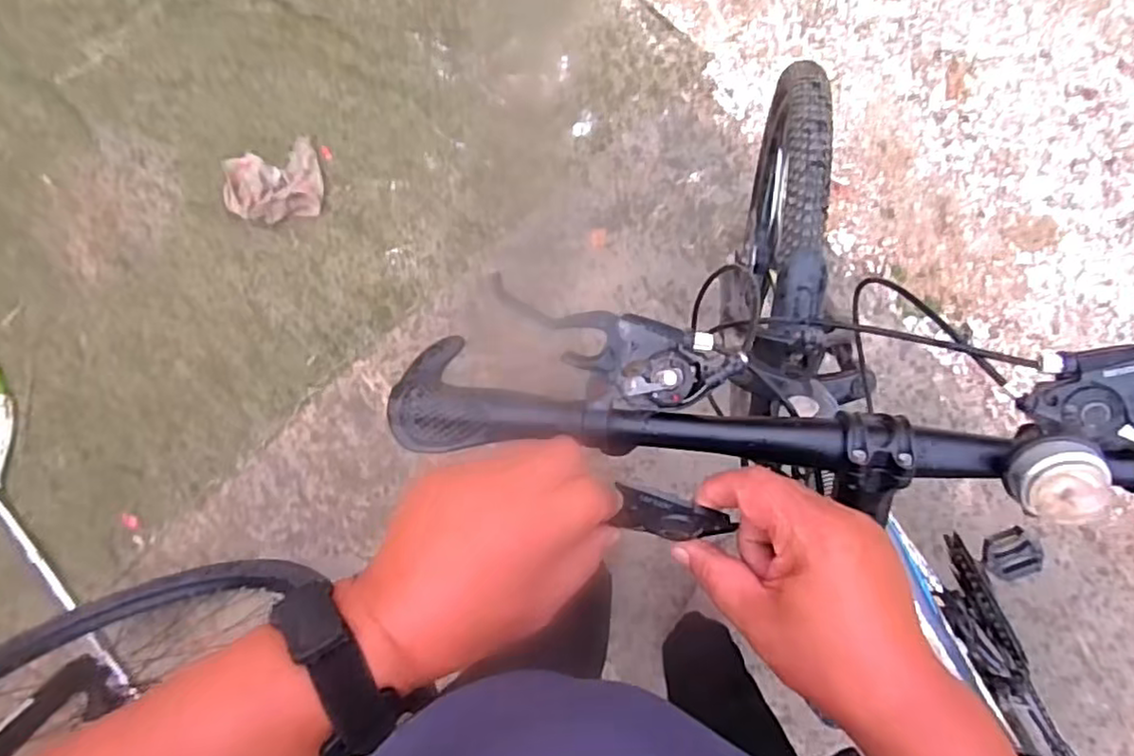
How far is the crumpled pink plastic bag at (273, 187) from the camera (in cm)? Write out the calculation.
Edges: (222, 182), (325, 182)
Real size: about 19.8 cm
Size in the image = 325 - 222 = 103 px
Focal length: about 660 px
Distance from the camera = focal length * real size / size in the image = 660 * 19.8 / 103 = 126.9 cm
